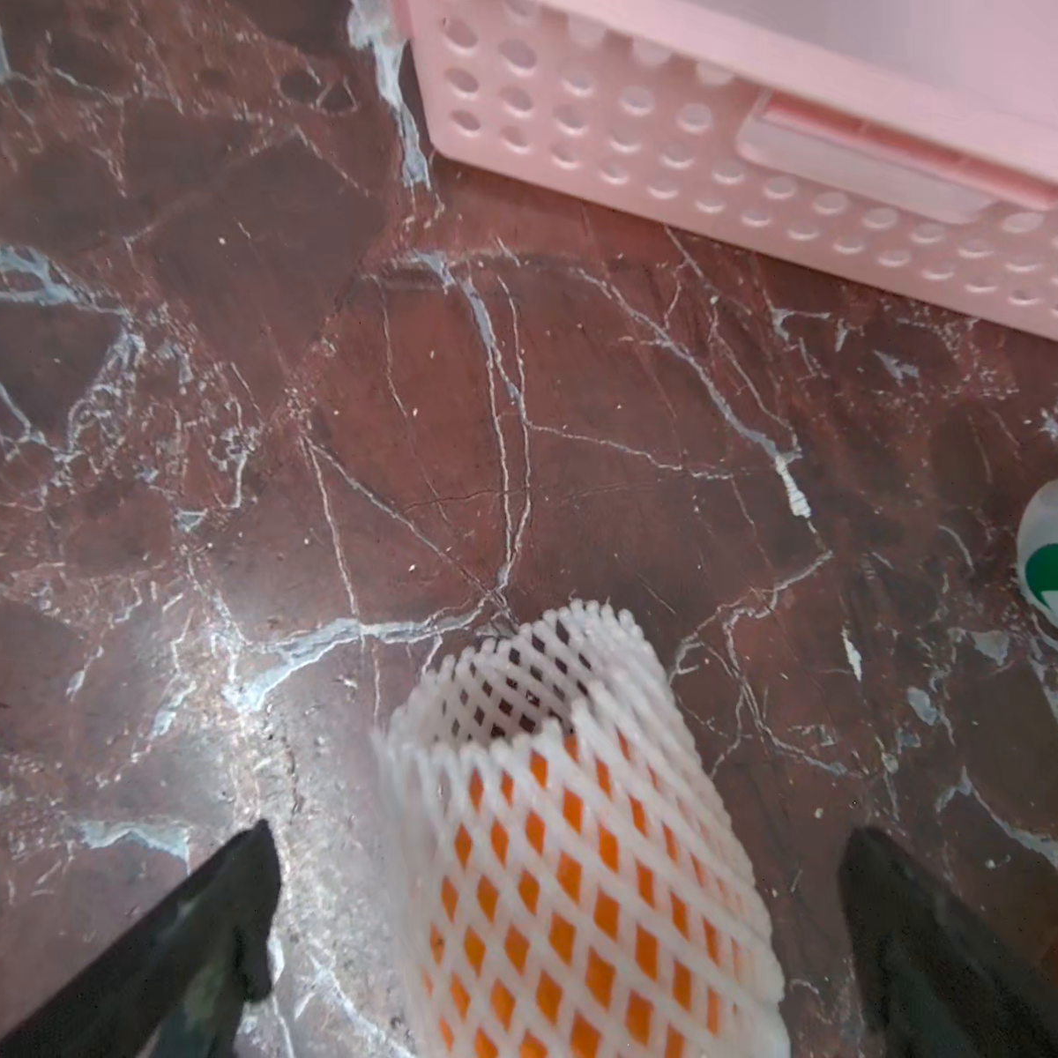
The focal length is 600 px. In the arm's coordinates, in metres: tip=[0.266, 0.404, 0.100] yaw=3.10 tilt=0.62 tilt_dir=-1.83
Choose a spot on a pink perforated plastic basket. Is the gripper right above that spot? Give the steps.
Pink perforated plastic basket: pixel (823, 230)
Where the gripper would land: (549, 831)
Offset right in the picture: about 0.085 m
Offset up in the picture: about 0.141 m
Picture right, in the arm's axes = (cos(yaw), sin(yaw)) = (cos(3.10), sin(3.10)) = (-0.999, 0.042)
Picture up, in the arm's axes = (-sin(yaw), cos(yaw)) = (-0.042, -0.999)
Move = offset right * picture right + offset up * picture up = 0.085 * (-0.999, 0.042) + 0.141 * (-0.042, -0.999) = (-0.091, -0.137) m
Target = tip + move = (0.266, 0.404) + (-0.091, -0.137) = (0.175, 0.267) m
Length of the move = sqrt((-0.091)^2 + (-0.137)^2) = 0.164 m
Lined up (within 0.02 m)? 0.164 >= 0.02, so no
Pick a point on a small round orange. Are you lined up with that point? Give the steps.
Small round orange: pixel (554, 935)
Where the gripper would land: (549, 831)
Offset right in the picture: about 0.001 m
Offset up in the picture: about -0.016 m
Picture right, in the arm's axes = (cos(yaw), sin(yaw)) = (cos(3.10), sin(3.10)) = (-0.999, 0.042)
Picture up, in the arm's axes = (-sin(yaw), cos(yaw)) = (-0.042, -0.999)
Move = offset right * picture right + offset up * picture up = 0.001 * (-0.999, 0.042) + (-0.016) * (-0.042, -0.999) = (0.000, 0.016) m
Target = tip + move = (0.266, 0.404) + (0.000, 0.016) = (0.266, 0.420) m
Length of the move = sqrt(0.000^2 + 0.016^2) = 0.016 m
Lined up (within 0.02 m)? 0.016 < 0.02, so yes
